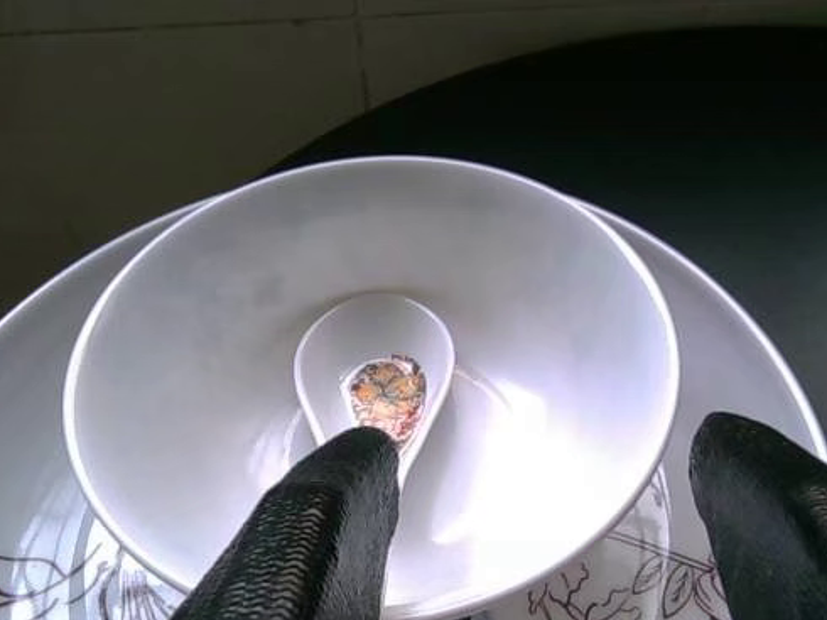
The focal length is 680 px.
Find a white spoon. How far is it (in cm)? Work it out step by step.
Pixel: (370, 379)
Endpoints: (300, 340), (440, 409)
Size in the image = √((440 − 300)² + (409 − 340)²) = 156 px
Physical size ≈ 4.0 cm
Distance = focal length × physical size / size in the image = 680 × 4.0 / 156 = 17.4 cm
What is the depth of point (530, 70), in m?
0.34
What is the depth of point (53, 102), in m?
0.34
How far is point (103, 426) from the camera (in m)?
0.13
